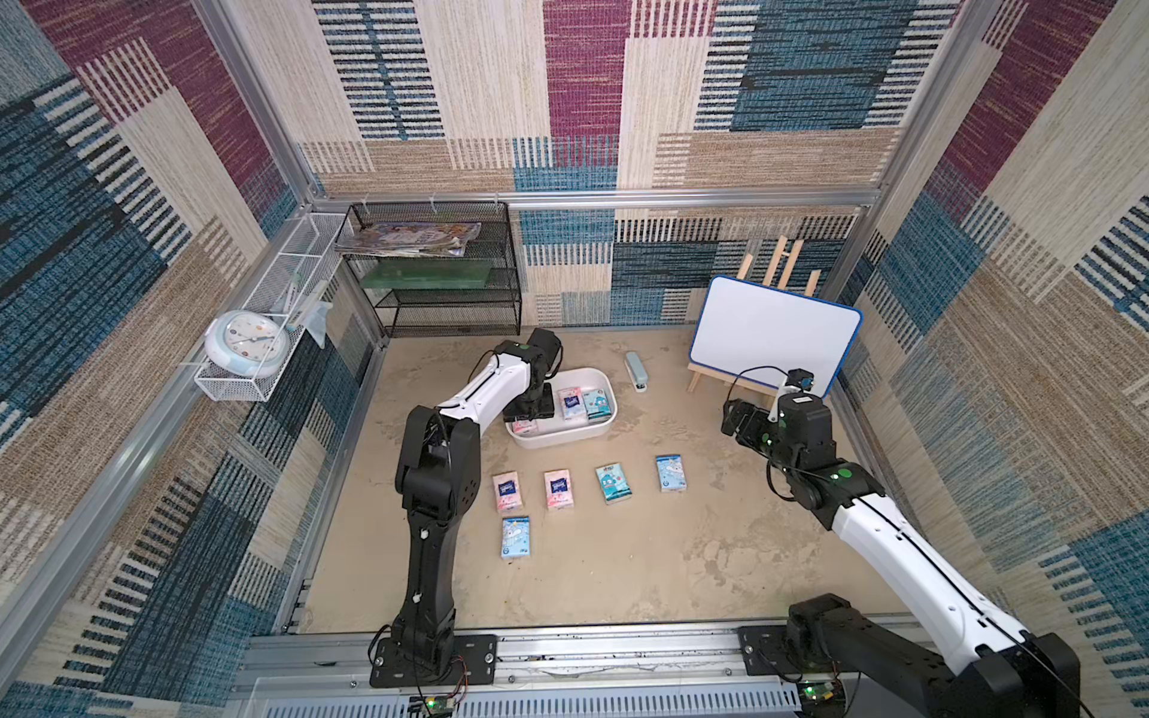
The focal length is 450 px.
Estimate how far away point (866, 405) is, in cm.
106.0
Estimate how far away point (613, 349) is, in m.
1.184
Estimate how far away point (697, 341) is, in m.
1.025
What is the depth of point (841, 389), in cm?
115.1
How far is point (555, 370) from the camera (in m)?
0.879
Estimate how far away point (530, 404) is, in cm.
85.5
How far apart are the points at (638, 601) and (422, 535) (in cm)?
42.7
